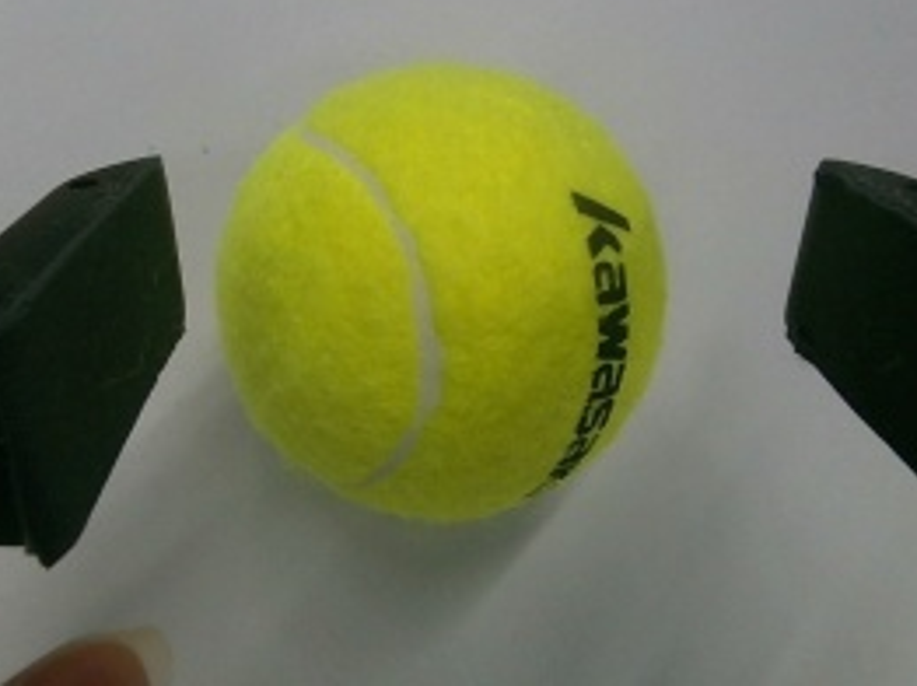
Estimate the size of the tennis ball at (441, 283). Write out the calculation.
Real size ≈ 6.1 cm
Edge pixels: (441, 64), (441, 519)
Size in the image = 519 - 64 = 455 px
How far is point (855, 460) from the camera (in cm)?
15.3
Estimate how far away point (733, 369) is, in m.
0.156
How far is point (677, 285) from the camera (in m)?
0.160
